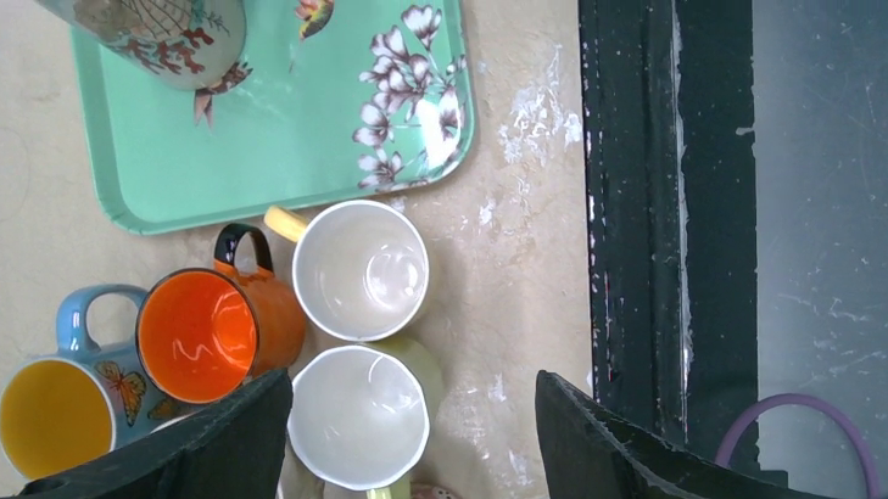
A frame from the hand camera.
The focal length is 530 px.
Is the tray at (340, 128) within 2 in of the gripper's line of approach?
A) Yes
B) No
B
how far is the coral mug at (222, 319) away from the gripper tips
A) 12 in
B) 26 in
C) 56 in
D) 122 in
A
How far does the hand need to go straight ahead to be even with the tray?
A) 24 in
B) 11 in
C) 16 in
B
